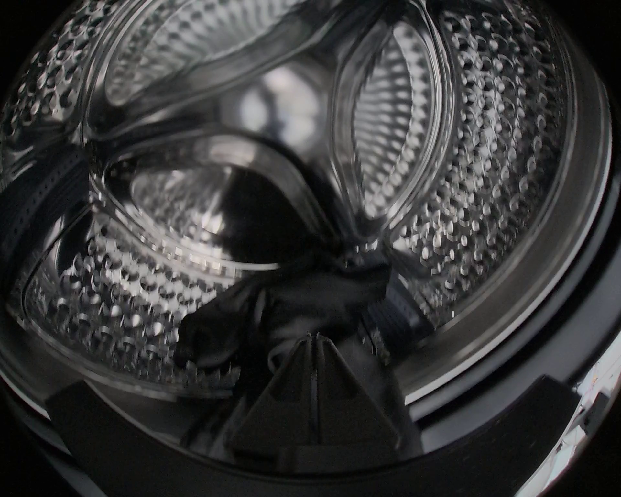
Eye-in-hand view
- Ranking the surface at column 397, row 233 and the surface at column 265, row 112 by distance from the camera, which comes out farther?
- the surface at column 397, row 233
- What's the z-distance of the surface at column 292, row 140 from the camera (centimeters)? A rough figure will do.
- 15 cm
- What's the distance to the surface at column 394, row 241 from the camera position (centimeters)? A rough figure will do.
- 28 cm
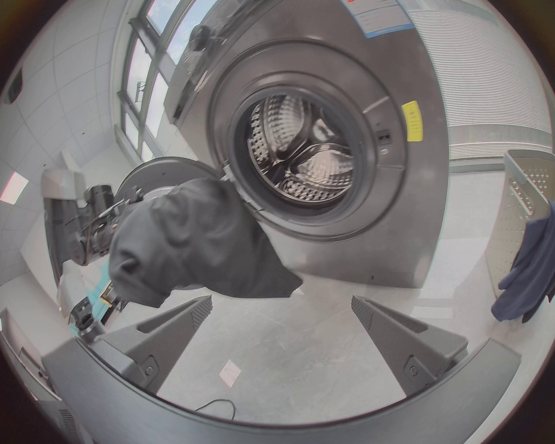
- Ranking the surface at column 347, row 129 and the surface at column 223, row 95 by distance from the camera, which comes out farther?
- the surface at column 223, row 95
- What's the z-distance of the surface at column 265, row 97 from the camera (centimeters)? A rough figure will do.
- 21 cm
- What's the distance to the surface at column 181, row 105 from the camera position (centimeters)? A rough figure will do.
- 30 cm
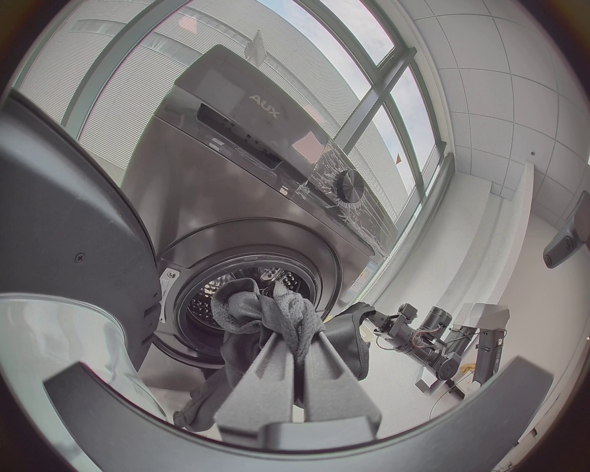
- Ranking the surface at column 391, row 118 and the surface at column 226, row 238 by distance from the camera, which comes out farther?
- the surface at column 391, row 118
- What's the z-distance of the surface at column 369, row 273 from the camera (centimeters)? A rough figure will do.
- 45 cm
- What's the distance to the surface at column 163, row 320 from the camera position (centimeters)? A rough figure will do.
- 23 cm
